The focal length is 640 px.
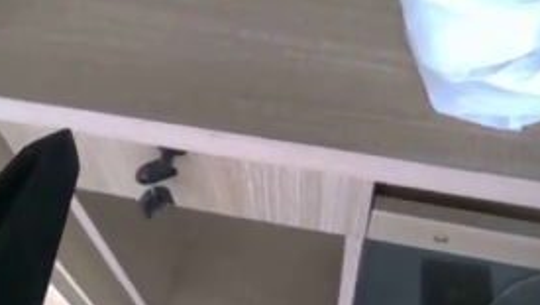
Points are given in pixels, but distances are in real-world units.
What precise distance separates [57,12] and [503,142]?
30.6 centimetres

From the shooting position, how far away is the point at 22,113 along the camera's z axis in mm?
424

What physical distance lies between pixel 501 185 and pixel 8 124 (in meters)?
0.338

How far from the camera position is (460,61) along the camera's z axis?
0.348 m

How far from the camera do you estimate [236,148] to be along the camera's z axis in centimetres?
40.3

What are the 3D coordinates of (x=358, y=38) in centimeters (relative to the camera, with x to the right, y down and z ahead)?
(5.8, -7.5, 42.8)

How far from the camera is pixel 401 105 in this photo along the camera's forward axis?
15.70 inches

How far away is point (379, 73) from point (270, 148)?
0.282 feet

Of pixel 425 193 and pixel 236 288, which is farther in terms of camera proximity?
pixel 236 288

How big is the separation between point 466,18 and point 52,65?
0.261m

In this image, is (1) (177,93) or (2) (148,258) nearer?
(1) (177,93)

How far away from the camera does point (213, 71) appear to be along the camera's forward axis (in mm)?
416

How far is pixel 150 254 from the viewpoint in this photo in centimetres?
82.1

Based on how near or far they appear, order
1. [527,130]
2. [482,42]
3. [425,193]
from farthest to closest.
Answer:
[425,193]
[527,130]
[482,42]

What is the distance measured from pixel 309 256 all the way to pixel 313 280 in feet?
0.120

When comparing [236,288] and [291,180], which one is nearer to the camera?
[291,180]

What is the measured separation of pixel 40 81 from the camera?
0.417m

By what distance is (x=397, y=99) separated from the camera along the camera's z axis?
40.1 cm

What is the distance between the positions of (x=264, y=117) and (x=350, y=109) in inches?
2.10

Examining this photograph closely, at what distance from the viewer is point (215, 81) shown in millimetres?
412

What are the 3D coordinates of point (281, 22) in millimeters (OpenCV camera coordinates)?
(8, -87, 437)

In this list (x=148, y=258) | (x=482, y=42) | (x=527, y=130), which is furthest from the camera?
(x=148, y=258)

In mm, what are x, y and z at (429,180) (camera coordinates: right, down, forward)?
(96, 17, 390)
